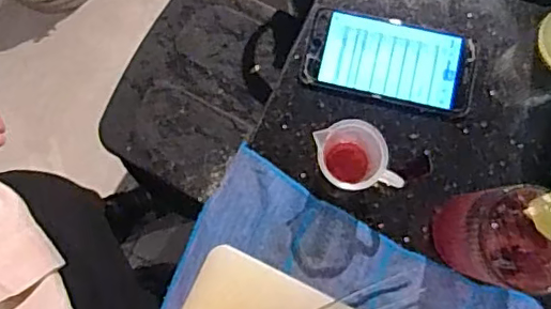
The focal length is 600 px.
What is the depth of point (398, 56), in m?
0.56
